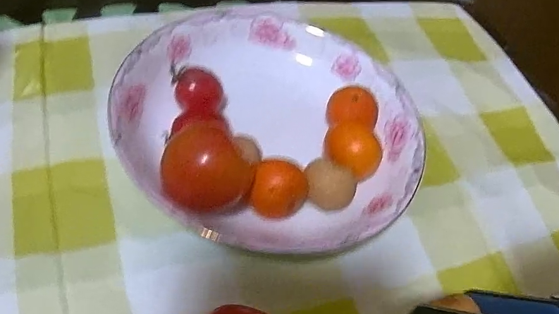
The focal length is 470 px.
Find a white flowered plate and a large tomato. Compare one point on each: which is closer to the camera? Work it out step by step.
White flowered plate: pixel (280, 69), depth ≈ 30.9 cm
Large tomato: pixel (203, 169), depth ≈ 21.0 cm
Depths: 21.0 < 30.9
Answer: large tomato
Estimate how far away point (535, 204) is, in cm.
29.9
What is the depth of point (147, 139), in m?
0.253
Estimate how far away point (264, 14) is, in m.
0.303
